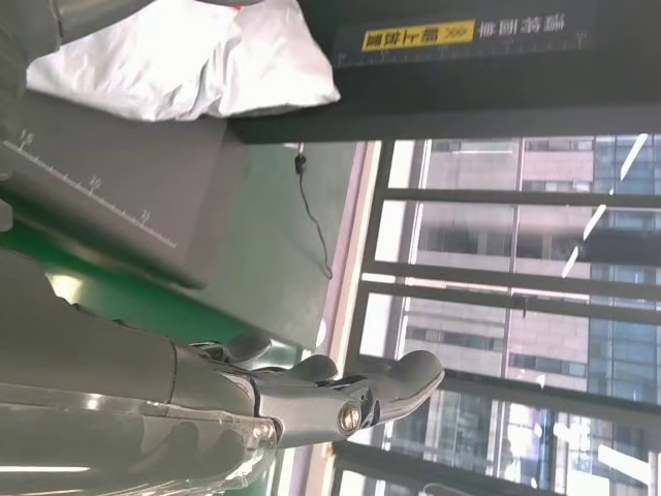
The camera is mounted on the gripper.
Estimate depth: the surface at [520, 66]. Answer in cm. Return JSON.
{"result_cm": 31.8}
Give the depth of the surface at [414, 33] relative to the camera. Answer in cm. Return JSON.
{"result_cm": 35.6}
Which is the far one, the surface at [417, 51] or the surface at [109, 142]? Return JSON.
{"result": "surface at [417, 51]"}
